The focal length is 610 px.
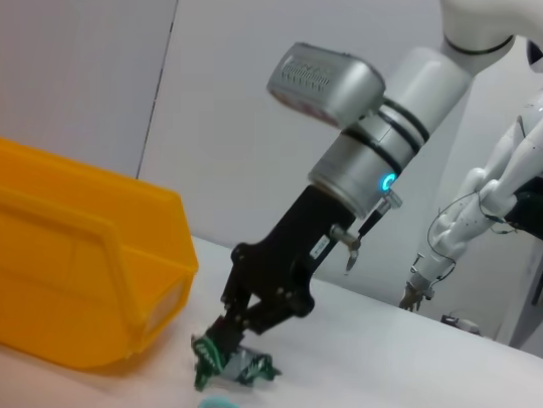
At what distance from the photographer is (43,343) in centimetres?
44.9

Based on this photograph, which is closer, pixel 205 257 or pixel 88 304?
pixel 88 304

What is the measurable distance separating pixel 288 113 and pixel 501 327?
158.2 centimetres

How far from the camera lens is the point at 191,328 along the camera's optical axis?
1.885ft

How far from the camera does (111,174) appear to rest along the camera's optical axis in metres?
0.55

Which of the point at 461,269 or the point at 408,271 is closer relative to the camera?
the point at 408,271

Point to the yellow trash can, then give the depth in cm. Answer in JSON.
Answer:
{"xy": [57, 274], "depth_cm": 43.2}

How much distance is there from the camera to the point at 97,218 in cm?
41.4

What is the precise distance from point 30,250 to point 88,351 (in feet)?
0.27

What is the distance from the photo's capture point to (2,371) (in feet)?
1.41

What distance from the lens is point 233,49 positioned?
2.683 ft

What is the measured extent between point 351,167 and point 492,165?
1.76 metres

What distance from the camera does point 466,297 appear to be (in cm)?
248.1

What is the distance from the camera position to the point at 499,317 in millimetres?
2457

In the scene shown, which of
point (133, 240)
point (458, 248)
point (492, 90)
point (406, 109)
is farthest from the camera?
point (492, 90)

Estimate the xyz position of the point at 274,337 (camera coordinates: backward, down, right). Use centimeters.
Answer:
(-60.3, 13.1, 0.2)

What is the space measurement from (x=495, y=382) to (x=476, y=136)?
6.260 ft

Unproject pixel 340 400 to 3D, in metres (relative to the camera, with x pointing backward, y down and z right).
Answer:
(-0.518, 0.164, 0.058)
